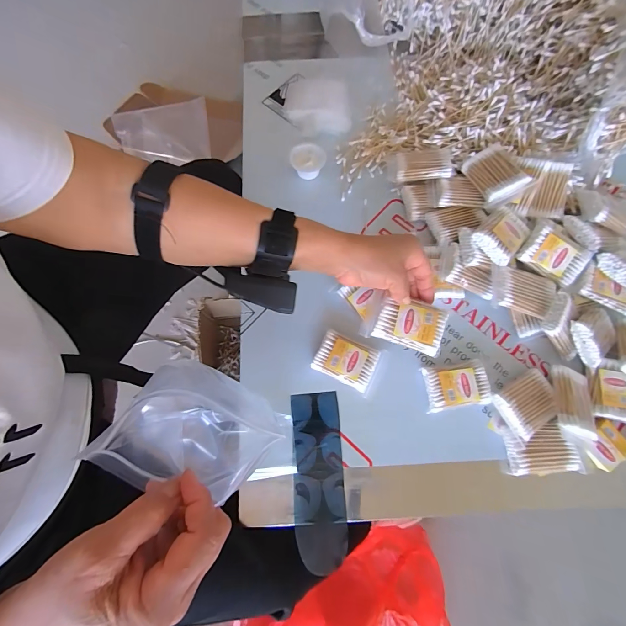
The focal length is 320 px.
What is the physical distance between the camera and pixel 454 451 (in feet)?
1.31

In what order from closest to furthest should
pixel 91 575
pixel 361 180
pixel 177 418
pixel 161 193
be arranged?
pixel 91 575, pixel 161 193, pixel 177 418, pixel 361 180

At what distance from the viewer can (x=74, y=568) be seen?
0.17 metres

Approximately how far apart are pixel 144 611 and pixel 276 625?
0.64 metres

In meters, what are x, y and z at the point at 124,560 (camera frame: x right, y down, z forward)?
(-0.103, 0.136, 0.178)

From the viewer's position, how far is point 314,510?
0.38 m

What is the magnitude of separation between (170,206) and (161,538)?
0.809 ft

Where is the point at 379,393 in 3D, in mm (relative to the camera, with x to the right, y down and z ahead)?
(86, 105, 421)

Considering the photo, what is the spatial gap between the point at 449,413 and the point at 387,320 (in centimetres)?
15.5

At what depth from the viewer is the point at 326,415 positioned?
16.14 inches

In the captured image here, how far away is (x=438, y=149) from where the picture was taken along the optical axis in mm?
470

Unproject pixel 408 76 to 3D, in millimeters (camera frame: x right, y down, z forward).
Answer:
(161, -398, 546)

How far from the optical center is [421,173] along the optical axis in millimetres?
459

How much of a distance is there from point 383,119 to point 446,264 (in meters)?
0.28

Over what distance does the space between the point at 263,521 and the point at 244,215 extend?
0.34 metres

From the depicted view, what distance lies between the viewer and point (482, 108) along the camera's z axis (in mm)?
467

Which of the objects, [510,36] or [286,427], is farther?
[510,36]

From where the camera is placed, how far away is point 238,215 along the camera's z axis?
0.29 metres

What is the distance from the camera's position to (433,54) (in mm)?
545

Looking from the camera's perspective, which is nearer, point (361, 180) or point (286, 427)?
point (286, 427)

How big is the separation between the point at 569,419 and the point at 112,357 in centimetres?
52.8

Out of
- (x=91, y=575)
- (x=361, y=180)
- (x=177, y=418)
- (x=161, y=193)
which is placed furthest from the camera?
(x=361, y=180)

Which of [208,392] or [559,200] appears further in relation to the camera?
[559,200]
